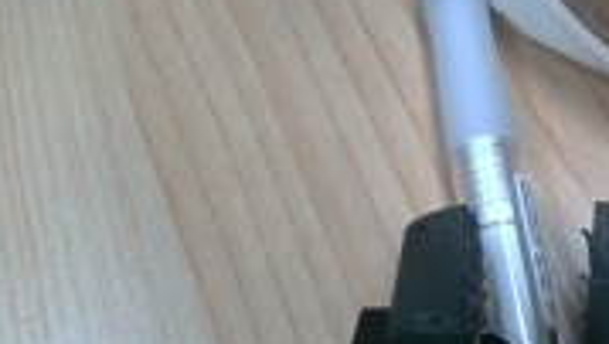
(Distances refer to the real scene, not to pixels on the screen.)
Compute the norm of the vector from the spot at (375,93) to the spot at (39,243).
roughly 64 millimetres

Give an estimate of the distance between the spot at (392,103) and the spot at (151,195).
roughly 46 millimetres

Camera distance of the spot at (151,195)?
roughly 139 millimetres

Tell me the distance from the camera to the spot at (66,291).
roughly 135 millimetres

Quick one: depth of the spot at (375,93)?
roughly 137 millimetres

